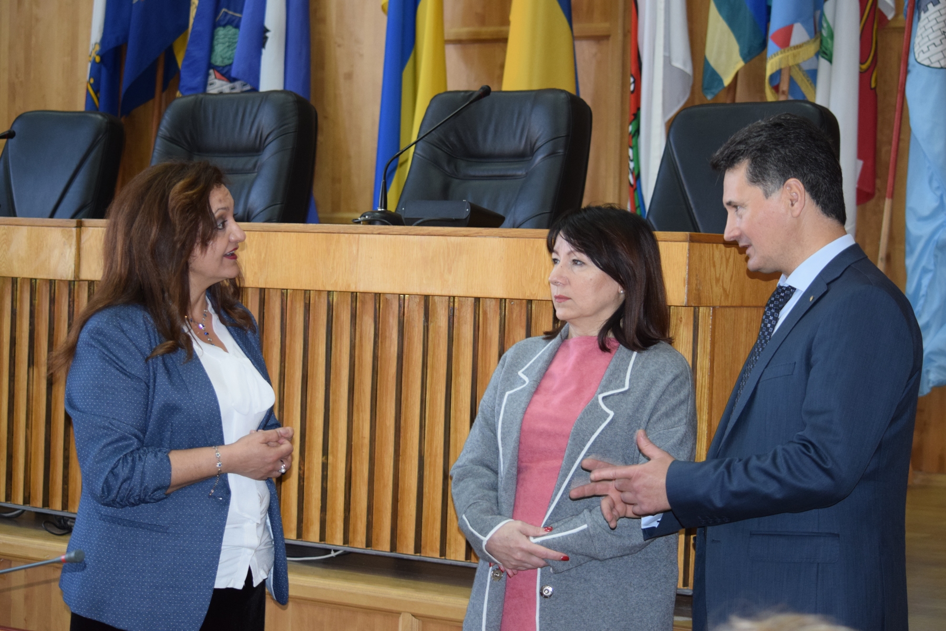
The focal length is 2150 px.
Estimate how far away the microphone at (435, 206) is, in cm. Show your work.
Edge pixels: (353, 219), (504, 219)
Physical size across the line of sight ≈ 36.2 cm
Apparent size = 504 - 353 = 151 px
Distance from the camera = focal length * physical size / apparent size = 2150 * 36.2 / 151 = 515.4 cm
